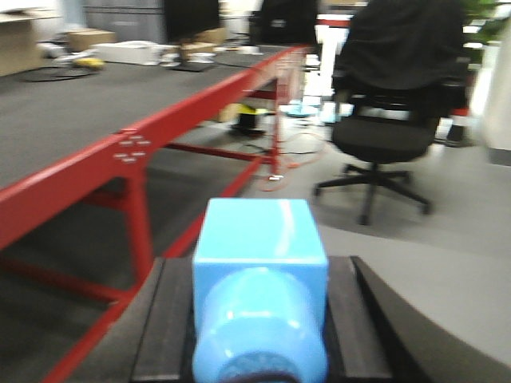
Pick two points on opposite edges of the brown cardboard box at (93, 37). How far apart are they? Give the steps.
True size: about 24.4 cm
Endpoints: (69, 43), (114, 33)
Size in pixels = sqrt((114 - 69)^2 + (43 - 33)^2) = 46 px
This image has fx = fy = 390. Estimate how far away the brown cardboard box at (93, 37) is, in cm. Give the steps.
Distance from the camera = focal length * true size / size in pixels = 390 * 24.4 / 46 = 206.9 cm
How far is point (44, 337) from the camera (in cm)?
136.6
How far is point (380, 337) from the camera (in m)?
0.083
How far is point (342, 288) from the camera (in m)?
0.098
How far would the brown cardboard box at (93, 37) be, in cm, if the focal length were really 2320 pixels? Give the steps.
Distance from the camera = focal length * true size / size in pixels = 2320 * 24.4 / 46 = 1230.6 cm
